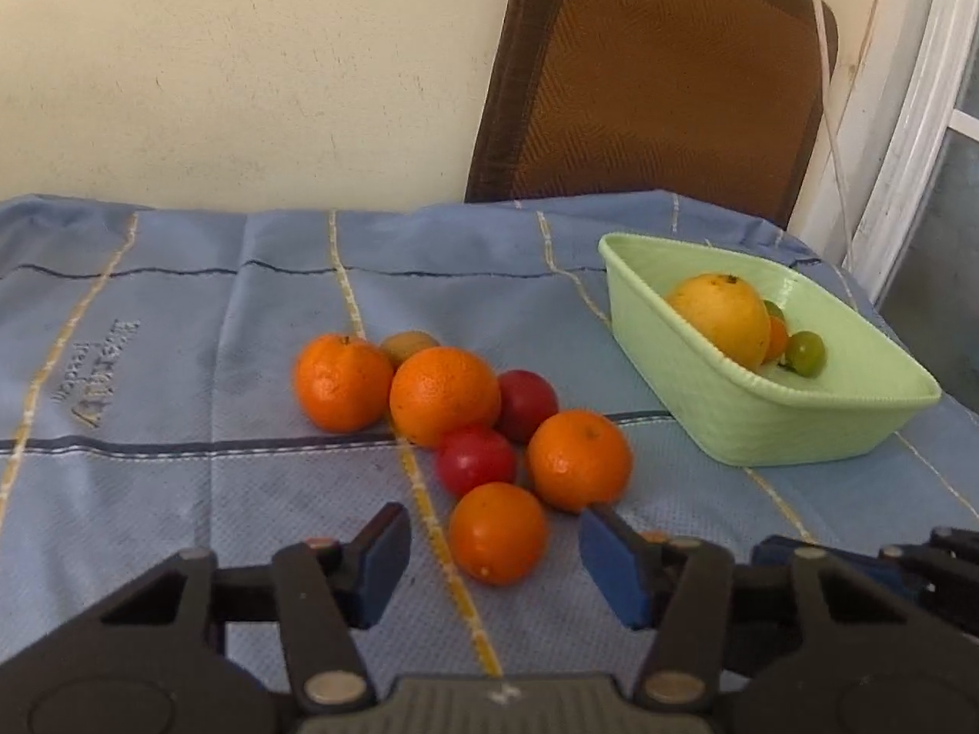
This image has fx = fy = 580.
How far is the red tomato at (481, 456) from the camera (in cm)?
19.1
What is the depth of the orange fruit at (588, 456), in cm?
20.5
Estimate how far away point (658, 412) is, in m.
0.272
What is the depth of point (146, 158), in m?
0.339
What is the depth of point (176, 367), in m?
0.224
